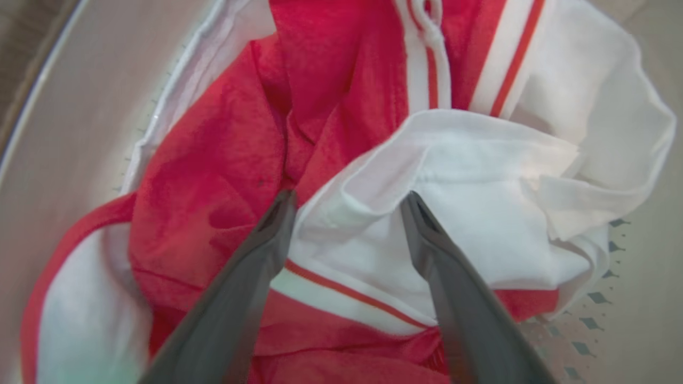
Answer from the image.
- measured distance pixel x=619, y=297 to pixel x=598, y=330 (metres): 0.019
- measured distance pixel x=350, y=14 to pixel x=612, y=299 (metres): 0.176
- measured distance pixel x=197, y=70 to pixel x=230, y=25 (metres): 0.025
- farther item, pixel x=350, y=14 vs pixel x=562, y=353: pixel x=562, y=353
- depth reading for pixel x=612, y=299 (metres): 0.115
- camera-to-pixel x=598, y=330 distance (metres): 0.116
